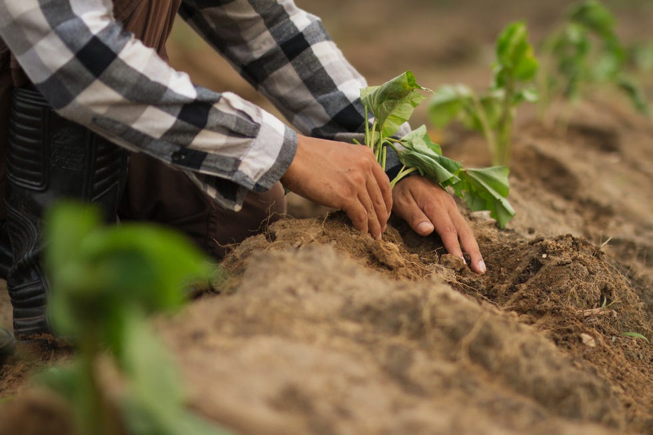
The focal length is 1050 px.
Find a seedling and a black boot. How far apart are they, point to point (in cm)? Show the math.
Seedling: at (428, 151), depth ~ 147.1 cm
Black boot: at (45, 182), depth ~ 140.3 cm
Offset in the image plane ~ 52.0 cm
Depth offset = 147.1 - 140.3 = 6.8 cm
Total distance = sqrt(offset in the image plane**2 + depth offset**2) = sqrt(52.0**2 + 6.8**2) = 52.4 cm
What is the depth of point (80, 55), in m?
1.226
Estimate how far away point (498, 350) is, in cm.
108.0
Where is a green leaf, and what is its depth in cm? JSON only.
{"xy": [113, 270], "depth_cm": 90.9}
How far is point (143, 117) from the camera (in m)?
1.257
